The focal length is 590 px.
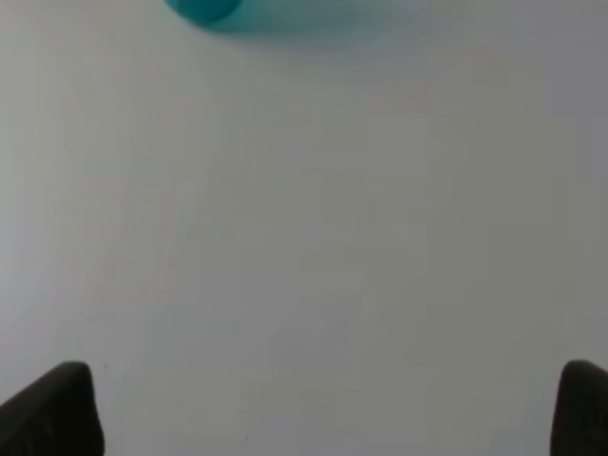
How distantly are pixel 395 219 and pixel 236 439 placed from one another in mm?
163

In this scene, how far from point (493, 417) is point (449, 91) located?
212 mm

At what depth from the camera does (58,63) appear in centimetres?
41.2

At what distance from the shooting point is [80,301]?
0.365m

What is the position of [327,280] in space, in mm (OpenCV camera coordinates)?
(15, 32, 367)

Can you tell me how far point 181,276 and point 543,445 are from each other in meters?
0.232

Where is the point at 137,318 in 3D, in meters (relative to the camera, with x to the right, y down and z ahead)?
(-0.101, 0.055, 0.361)

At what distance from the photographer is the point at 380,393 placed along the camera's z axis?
34.7cm

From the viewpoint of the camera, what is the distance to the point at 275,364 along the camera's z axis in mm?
352

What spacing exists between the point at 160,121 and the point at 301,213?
0.378ft

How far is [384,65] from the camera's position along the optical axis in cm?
41.3

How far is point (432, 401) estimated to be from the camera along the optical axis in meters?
0.346

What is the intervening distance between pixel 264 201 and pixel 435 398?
158 mm

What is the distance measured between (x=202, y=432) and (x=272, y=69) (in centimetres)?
23.9

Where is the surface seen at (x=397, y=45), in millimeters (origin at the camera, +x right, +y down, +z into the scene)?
(65, -128, 418)

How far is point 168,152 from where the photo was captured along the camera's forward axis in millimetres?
393

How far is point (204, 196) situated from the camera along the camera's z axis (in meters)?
0.384

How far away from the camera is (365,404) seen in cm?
34.5
